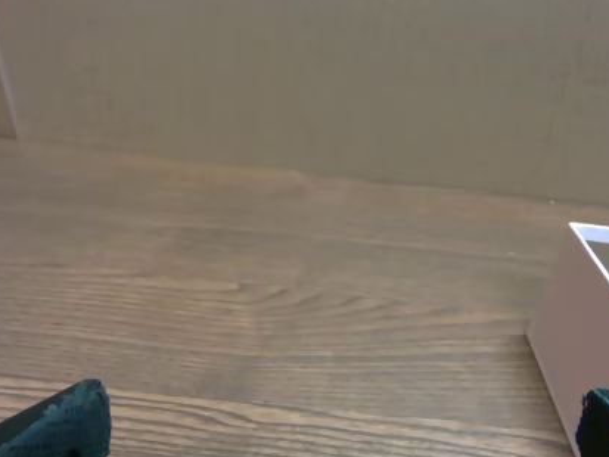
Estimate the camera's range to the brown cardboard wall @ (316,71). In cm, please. 55.6 centimeters.
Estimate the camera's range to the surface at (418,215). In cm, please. 53.8 centimeters.
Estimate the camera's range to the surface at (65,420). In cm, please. 8.4 centimeters.
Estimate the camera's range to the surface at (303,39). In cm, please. 54.0 centimeters.
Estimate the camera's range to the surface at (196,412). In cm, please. 29.4 centimeters.
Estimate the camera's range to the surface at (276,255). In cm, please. 44.9 centimeters.
